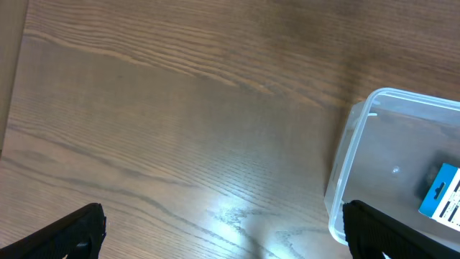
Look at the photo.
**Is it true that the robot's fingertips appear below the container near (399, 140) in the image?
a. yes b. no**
a

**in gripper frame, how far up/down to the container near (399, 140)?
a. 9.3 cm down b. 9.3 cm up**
a

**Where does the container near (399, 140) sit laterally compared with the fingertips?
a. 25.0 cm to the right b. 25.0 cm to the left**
a

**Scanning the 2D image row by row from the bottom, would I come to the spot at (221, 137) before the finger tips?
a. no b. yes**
a

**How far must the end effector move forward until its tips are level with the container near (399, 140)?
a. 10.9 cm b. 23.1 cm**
b

